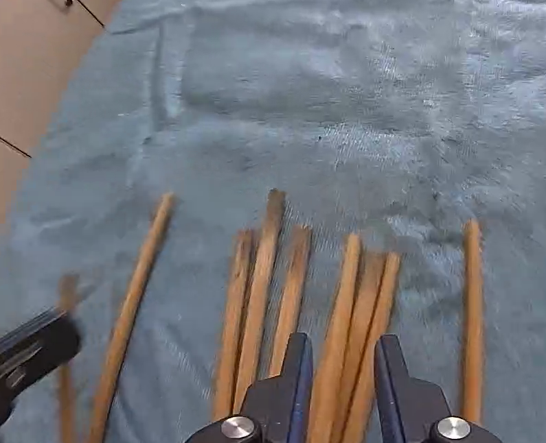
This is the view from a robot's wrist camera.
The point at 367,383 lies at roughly 14.4 centimeters from the camera.
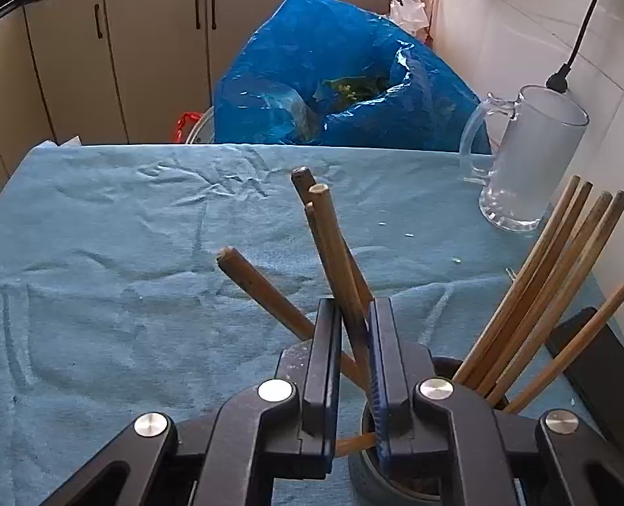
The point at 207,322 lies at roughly 32.8 centimeters from the camera.
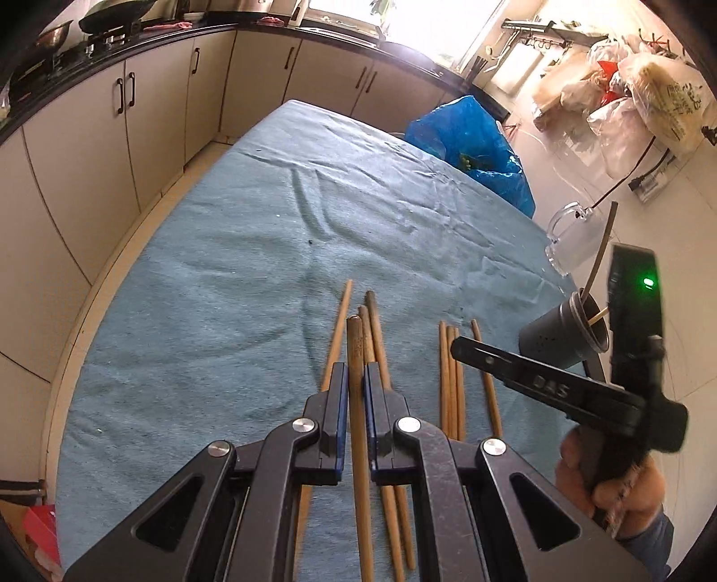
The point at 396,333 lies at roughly 23.4 centimeters from the camera.
